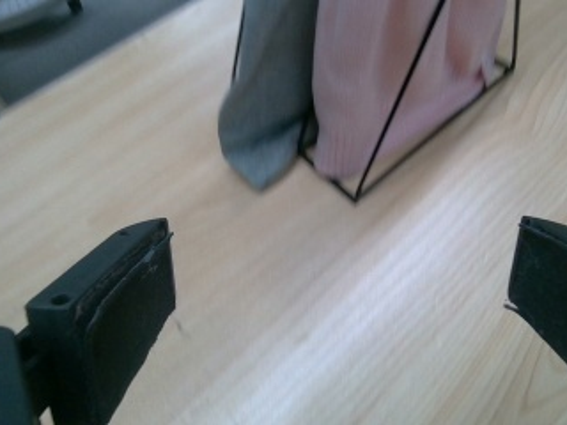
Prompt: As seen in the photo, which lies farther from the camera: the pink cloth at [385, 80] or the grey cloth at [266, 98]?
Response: the grey cloth

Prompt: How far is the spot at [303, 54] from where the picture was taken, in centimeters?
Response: The spot at [303, 54] sits about 25.2cm away.

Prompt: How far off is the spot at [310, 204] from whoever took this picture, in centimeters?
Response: It's 27.8cm away.

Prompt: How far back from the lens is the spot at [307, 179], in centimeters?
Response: 29.0cm or so.

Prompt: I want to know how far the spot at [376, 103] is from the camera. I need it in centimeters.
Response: 23.4cm or so.

